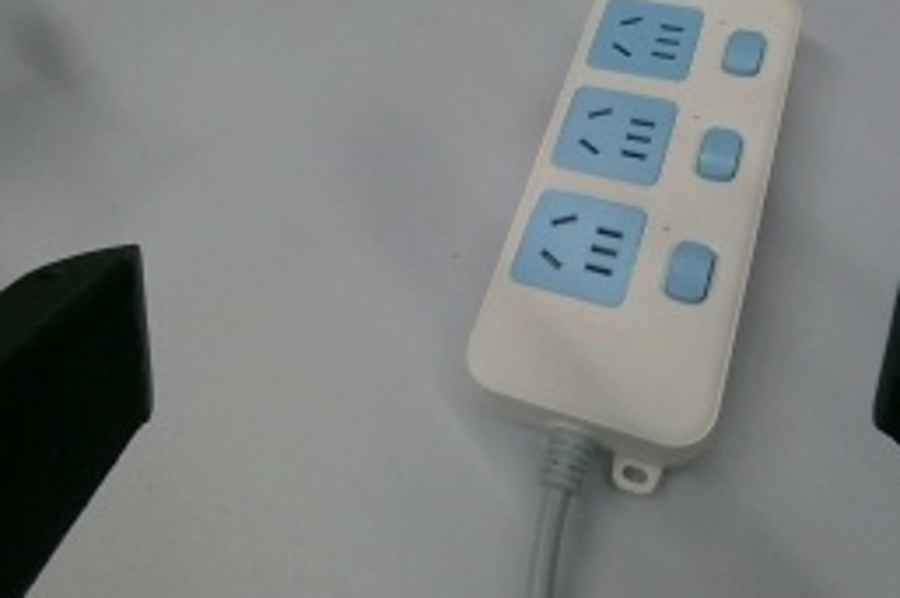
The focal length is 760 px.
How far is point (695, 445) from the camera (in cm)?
19.5
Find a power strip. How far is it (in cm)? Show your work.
Location: (600, 337)
Opposite edges: (524, 203), (750, 251)
Size in the image = sqrt((750 - 524)^2 + (251 - 203)^2) = 231 px
Physical size ≈ 6.6 cm
Depth = focal length * physical size / size in the image = 760 * 6.6 / 231 = 21.7 cm
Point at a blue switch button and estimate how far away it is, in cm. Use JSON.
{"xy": [688, 274], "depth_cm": 21.1}
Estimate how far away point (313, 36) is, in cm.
33.2
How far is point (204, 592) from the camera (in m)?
0.226
